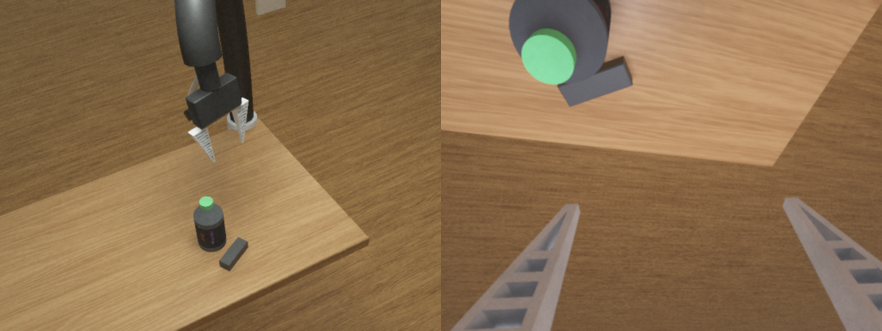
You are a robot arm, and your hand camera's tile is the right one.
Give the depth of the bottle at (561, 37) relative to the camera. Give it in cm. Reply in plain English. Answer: The bottle at (561, 37) is at a depth of 16.0 centimeters.
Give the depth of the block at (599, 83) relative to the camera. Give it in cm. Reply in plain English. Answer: The block at (599, 83) is at a depth of 29.4 centimeters.
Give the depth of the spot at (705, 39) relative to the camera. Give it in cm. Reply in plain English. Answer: The spot at (705, 39) is at a depth of 29.7 centimeters.
